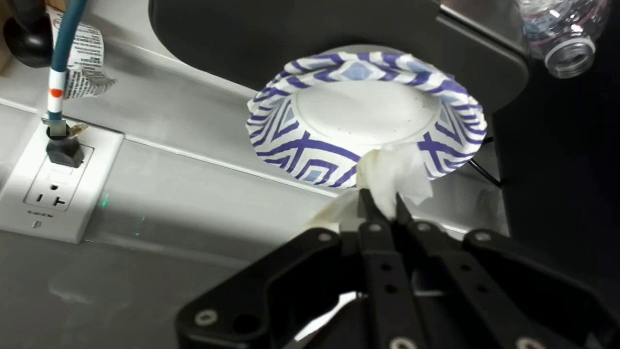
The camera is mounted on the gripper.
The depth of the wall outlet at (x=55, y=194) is 0.311m.
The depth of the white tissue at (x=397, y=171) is 0.166m.
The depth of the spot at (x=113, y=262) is 0.316m.
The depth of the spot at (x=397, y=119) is 0.254m.
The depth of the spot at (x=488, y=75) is 0.223m.
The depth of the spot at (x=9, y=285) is 0.280m.
